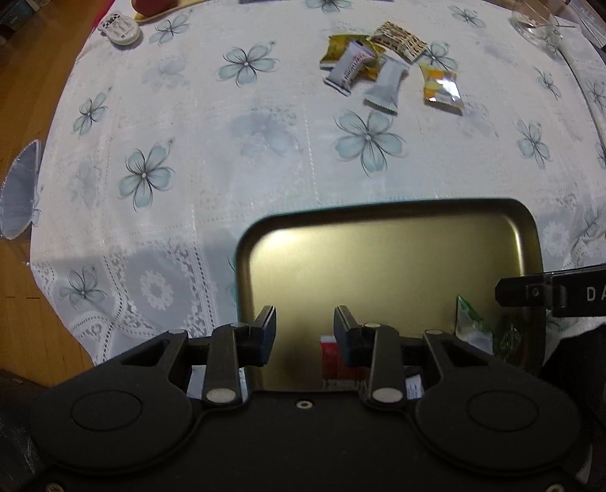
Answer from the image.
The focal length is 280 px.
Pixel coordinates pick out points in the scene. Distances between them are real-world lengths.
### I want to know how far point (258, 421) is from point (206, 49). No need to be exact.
16 inches

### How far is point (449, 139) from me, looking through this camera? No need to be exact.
11 inches

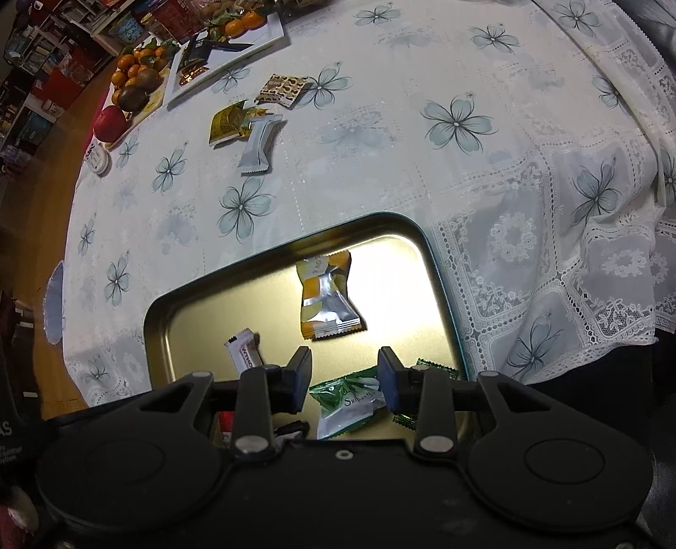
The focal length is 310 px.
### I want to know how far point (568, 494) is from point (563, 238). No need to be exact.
12 inches

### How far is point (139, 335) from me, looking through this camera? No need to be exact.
14 inches

